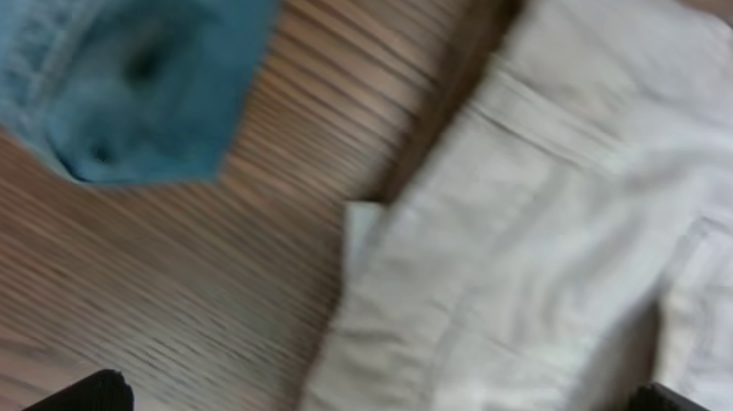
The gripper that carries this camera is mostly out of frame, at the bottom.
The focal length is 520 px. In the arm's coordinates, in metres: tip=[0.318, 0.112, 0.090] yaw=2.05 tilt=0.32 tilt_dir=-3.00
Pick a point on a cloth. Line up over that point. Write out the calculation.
Cloth: pixel (88, 29)
Where the gripper would land: (349, 266)
Error right in the image ~ -0.065 m
Error up in the image ~ 0.073 m
Image right, in the arm's axes = (cos(yaw), sin(yaw)) = (cos(2.05), sin(2.05)) = (-0.461, 0.887)
Image up, in the arm's axes = (-sin(yaw), cos(yaw)) = (-0.887, -0.461)
Move = error right * image right + error up * image up = -0.065 * (-0.461, 0.887) + 0.073 * (-0.887, -0.461) = (-0.035, -0.091) m
New position = tip + move = (0.318, 0.112) + (-0.035, -0.091) = (0.283, 0.021) m
Length of the move = sqrt((-0.035)**2 + (-0.091)**2) = 0.097 m
Lined up to begin with (within 0.02 m)? 0.097 >= 0.02, so no
